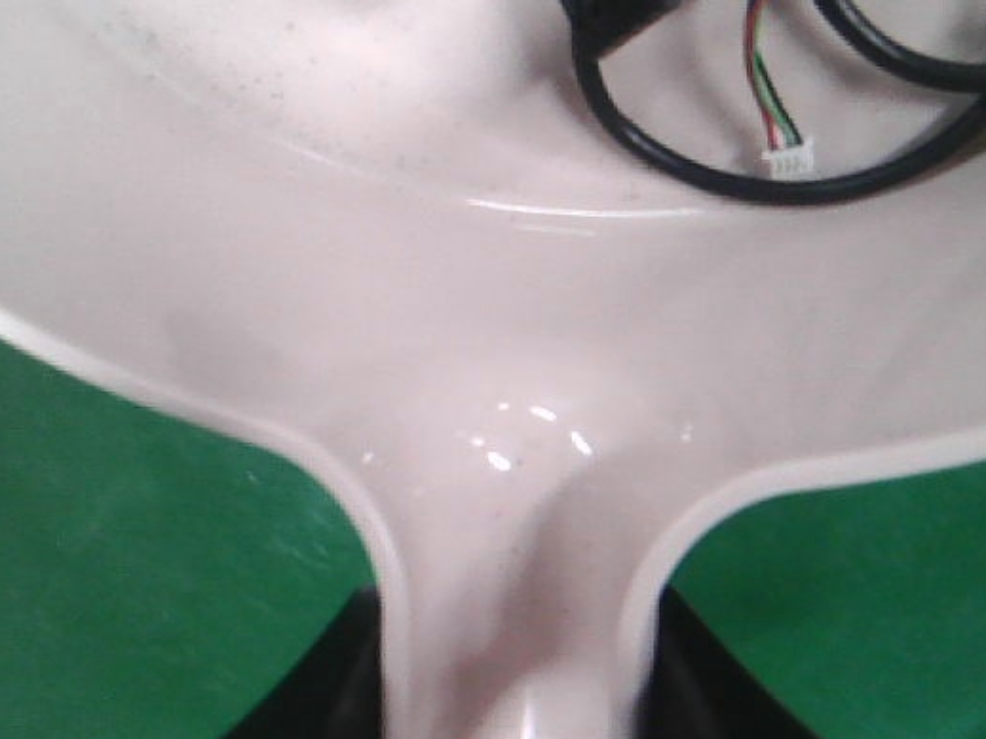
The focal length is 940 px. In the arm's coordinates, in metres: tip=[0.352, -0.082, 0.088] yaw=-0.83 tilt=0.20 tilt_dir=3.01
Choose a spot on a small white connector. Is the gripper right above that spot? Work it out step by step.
Small white connector: at (793, 162)
Going straight down, the gripper lands at: (518, 646)
Gap right in the image ~ 0.033 m
Gap up in the image ~ 0.049 m
Image right, in the arm's axes = (cos(yaw), sin(yaw)) = (cos(-0.83), sin(-0.83)) = (0.675, -0.738)
Image up, in the arm's axes = (-sin(yaw), cos(yaw)) = (0.738, 0.675)
Move = gap right * image right + gap up * image up = 0.033 * (0.675, -0.738) + 0.049 * (0.738, 0.675) = (0.058, 0.009) m
Goal = tip + move = (0.352, -0.082) + (0.058, 0.009) = (0.410, -0.073) m
Distance to move = sqrt(0.058**2 + 0.009**2) = 0.059 m
Lined up (within 0.02 m)? 0.059 >= 0.02, so no
